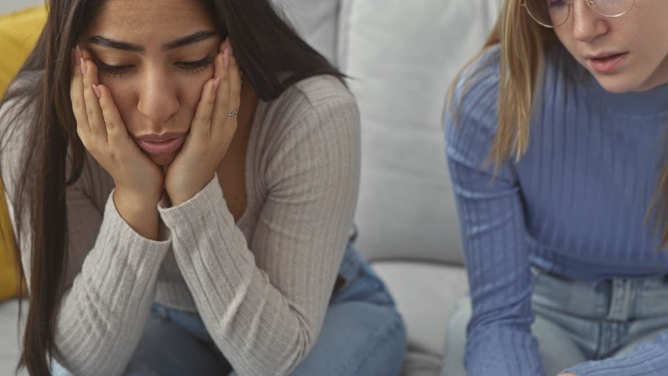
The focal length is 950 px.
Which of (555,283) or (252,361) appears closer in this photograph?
(252,361)

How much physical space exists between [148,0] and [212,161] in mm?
193

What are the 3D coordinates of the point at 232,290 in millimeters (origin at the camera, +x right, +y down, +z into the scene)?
(-115, 116, 1098)

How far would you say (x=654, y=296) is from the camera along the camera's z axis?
126 cm

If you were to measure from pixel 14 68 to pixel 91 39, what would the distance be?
0.57 metres

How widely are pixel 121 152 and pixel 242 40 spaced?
7.1 inches

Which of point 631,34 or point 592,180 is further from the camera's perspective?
point 592,180

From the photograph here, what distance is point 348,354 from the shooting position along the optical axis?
120 cm

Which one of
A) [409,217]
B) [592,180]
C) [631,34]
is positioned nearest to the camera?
[631,34]

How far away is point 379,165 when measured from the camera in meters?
1.60

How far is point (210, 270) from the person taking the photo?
109 centimetres

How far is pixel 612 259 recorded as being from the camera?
4.09ft

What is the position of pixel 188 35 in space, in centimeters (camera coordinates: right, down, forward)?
(-15, -16, 102)

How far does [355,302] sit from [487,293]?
0.19 metres

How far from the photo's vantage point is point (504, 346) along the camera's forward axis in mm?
1180

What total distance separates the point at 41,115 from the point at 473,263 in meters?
0.56

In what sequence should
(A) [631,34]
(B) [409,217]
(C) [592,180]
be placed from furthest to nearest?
1. (B) [409,217]
2. (C) [592,180]
3. (A) [631,34]

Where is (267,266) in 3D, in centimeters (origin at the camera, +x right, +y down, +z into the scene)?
(-8, 9, 115)

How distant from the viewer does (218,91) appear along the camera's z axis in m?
1.06

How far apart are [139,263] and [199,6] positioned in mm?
298

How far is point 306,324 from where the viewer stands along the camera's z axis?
1132 mm

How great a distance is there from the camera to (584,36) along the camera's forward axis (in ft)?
3.35
